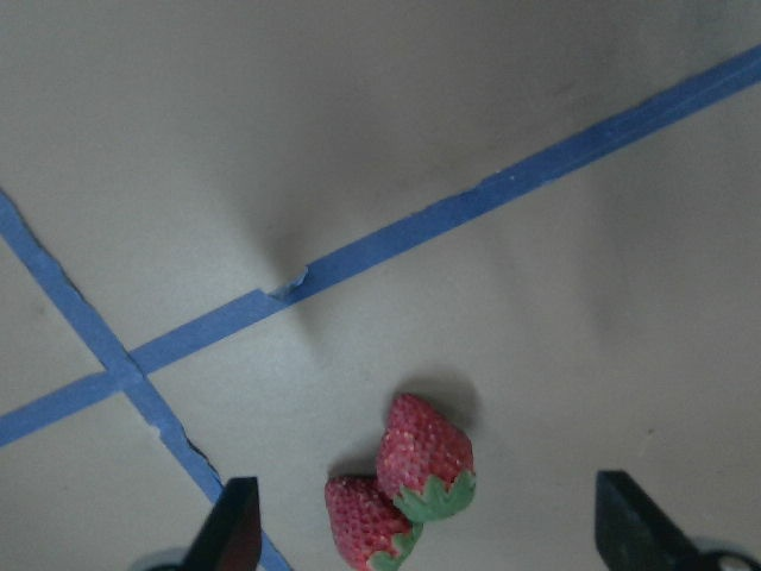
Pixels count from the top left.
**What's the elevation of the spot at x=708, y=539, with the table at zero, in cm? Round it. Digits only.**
0

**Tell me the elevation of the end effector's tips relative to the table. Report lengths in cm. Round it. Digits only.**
3

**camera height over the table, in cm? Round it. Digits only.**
16

